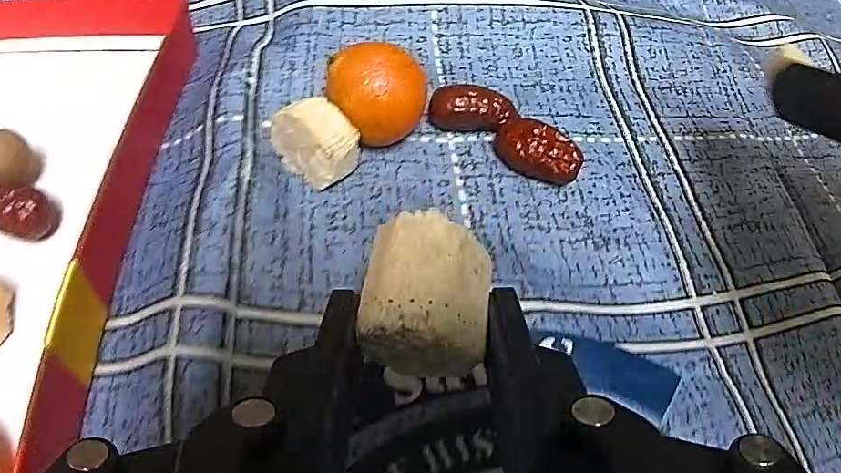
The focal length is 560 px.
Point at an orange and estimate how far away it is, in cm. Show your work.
Location: (374, 81)
Edge pixels: (346, 47), (411, 130)
Size in pixels = √((411 − 346)² + (130 − 47)²) = 105 px
Physical size ≈ 3.4 cm
Depth = focal length × physical size ÷ size in pixels = 560 × 3.4 ÷ 105 = 18.1 cm
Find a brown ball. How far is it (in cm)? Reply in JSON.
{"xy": [5, 159], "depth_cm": 15.1}
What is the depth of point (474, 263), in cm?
11.6
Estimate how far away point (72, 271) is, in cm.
12.0
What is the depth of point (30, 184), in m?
0.151
